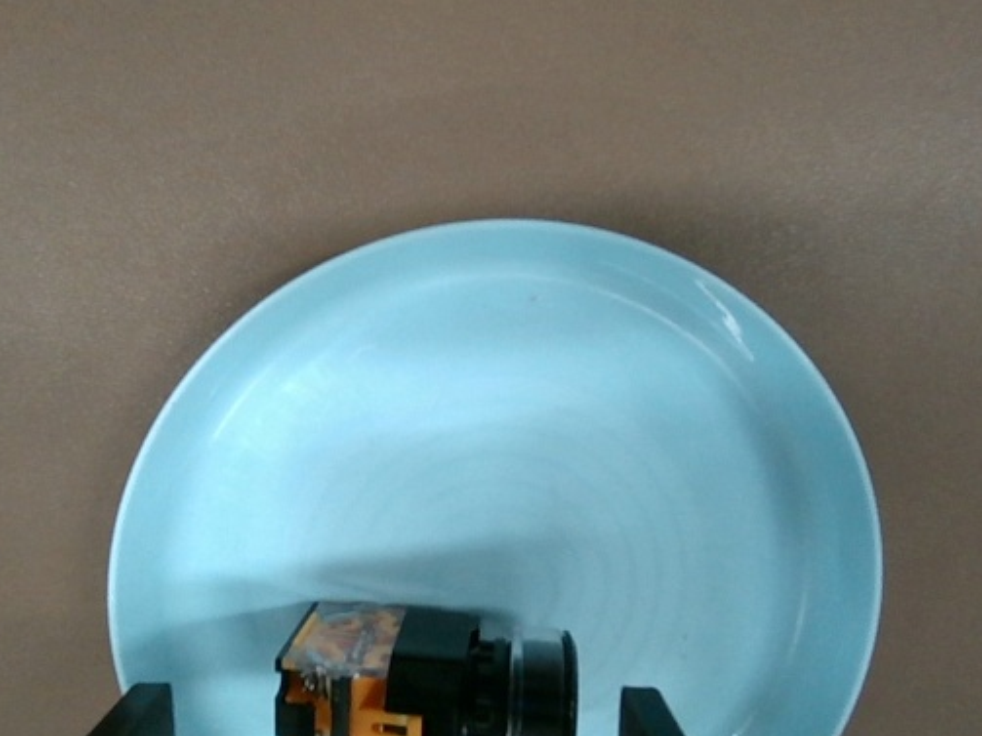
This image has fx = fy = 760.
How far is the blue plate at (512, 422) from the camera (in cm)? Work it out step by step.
Real size ≈ 18.3 cm
Opposite edges: (112, 561), (879, 561)
Size in the image = 879 − 112 = 767 px
Depth = focal length × real size / size in the image = 760 × 18.3 / 767 = 18.1 cm
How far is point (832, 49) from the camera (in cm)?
17.7
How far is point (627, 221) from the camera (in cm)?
18.3
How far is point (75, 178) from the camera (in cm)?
17.5
